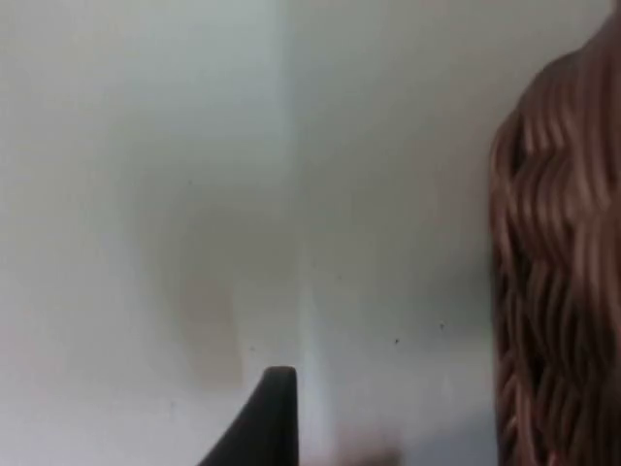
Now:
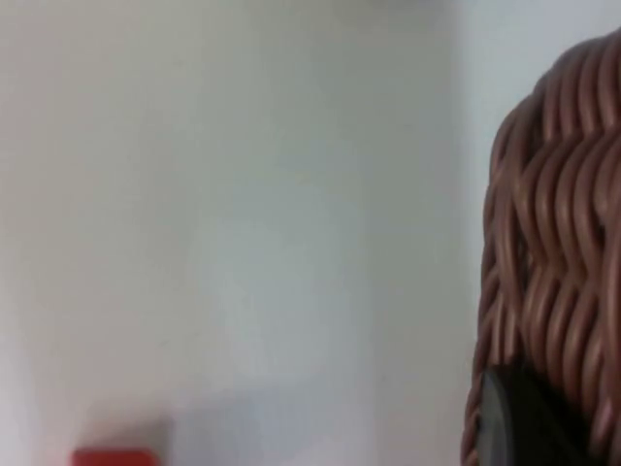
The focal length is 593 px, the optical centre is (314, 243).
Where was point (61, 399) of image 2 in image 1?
hidden
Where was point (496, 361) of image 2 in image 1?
moved
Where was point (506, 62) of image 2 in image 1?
out of view
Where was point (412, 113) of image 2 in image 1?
out of view
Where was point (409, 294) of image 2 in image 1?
out of view
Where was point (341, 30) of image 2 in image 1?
out of view
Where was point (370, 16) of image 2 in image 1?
out of view
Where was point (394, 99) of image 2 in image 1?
out of view
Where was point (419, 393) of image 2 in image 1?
out of view
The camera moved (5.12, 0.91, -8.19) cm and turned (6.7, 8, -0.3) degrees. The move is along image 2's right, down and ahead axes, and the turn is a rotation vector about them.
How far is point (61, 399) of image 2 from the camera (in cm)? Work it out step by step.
In image 1: hidden, so can't triangulate
Depth by eye ≈ 21.0 cm
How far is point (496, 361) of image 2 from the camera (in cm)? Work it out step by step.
In image 1: it moved, so can't triangulate
Depth by eye ≈ 13.5 cm
